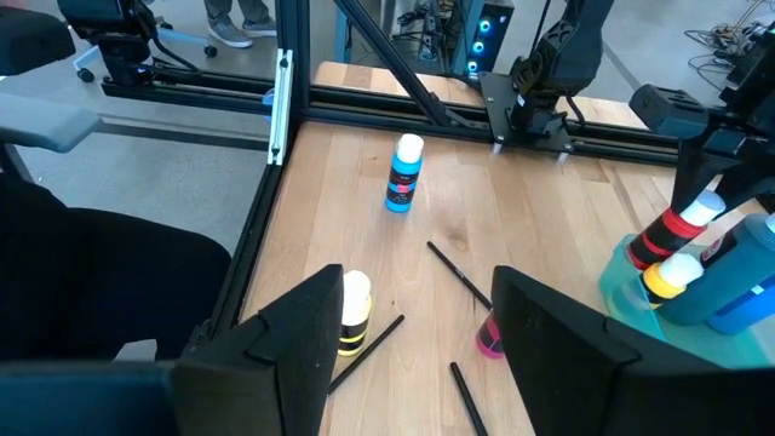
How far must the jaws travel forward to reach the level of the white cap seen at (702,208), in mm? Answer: approx. 220mm
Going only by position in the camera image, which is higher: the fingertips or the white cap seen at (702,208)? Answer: the white cap seen at (702,208)
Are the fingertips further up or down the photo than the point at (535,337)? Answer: up
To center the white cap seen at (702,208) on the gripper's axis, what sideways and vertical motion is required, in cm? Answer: 26.2cm right, 5.7cm down
